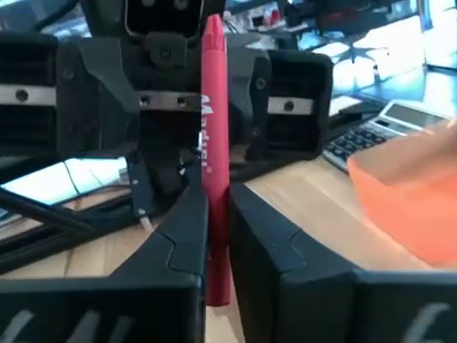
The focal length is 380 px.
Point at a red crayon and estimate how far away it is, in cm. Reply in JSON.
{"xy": [214, 62], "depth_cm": 10.3}
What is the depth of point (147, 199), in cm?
55.1
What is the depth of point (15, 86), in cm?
17.9
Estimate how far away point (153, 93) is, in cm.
18.3
